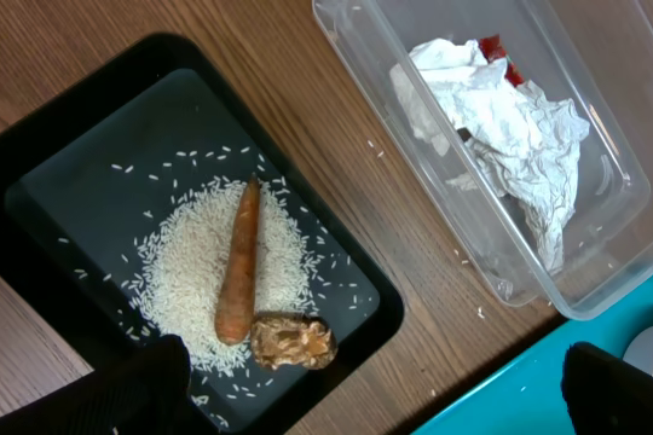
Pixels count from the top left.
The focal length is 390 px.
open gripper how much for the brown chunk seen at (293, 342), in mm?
About 37 mm
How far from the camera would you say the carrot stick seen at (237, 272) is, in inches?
About 11.2 in
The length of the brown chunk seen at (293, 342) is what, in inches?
About 2.5 in
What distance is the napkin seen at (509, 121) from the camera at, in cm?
About 29.9 cm
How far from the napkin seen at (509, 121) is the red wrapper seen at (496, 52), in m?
About 0.064 m
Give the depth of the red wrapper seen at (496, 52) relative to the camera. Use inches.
About 12.5 in
